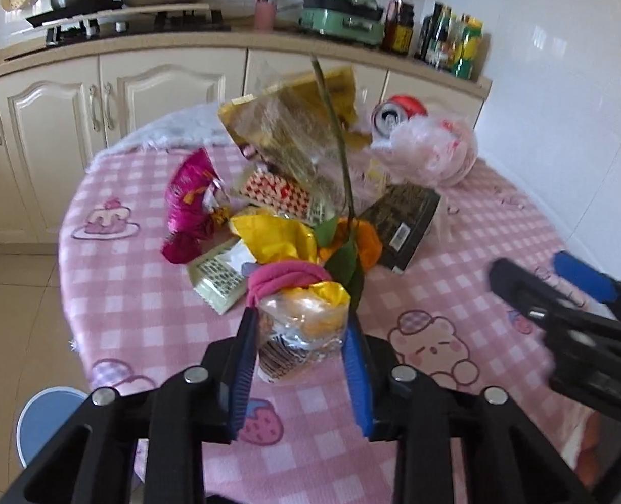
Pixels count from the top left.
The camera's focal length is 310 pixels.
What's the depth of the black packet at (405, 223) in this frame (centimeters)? Approximately 23.3 cm.
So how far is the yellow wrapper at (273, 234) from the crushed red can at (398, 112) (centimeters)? It comes to 32.5 cm.
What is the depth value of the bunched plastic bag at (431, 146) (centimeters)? It's 31.6 cm away.
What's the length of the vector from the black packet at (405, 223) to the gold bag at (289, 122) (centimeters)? They're about 12.1 cm apart.
